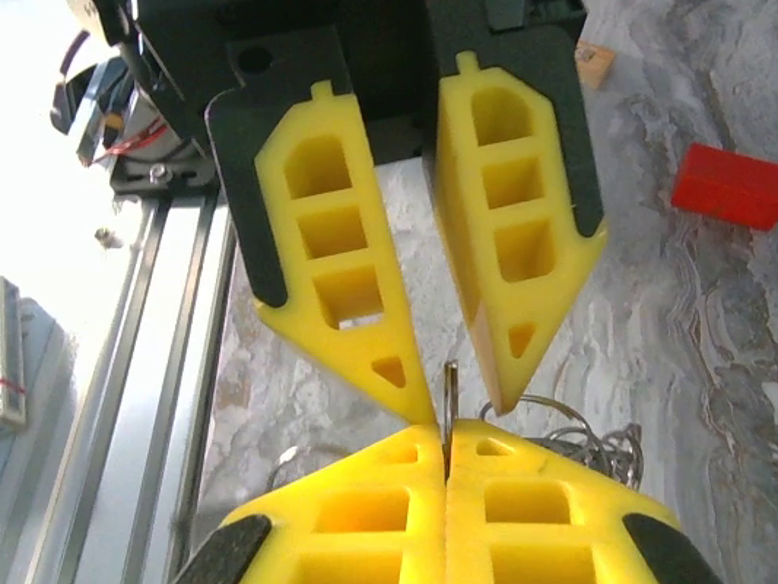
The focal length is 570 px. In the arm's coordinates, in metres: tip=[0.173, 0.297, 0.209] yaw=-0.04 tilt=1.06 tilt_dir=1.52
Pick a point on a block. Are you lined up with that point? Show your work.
Block: at (727, 186)
Going straight down, the gripper lands at: (440, 572)
Gap right in the picture ≈ 0.170 m
Gap up in the picture ≈ 0.186 m
Picture right, in the arm's axes = (cos(yaw), sin(yaw)) = (cos(-0.04), sin(-0.04)) = (0.999, -0.040)
Picture up, in the arm's axes = (-sin(yaw), cos(yaw)) = (0.040, 0.999)
Move = gap right * picture right + gap up * picture up = 0.170 * (0.999, -0.040) + 0.186 * (0.040, 0.999) = (0.177, 0.179) m
Goal = tip + move = (0.173, 0.297) + (0.177, 0.179) = (0.350, 0.476) m
Distance to move = sqrt(0.177^2 + 0.179^2) = 0.252 m
Lined up (within 0.02 m)? 0.252 >= 0.02, so no
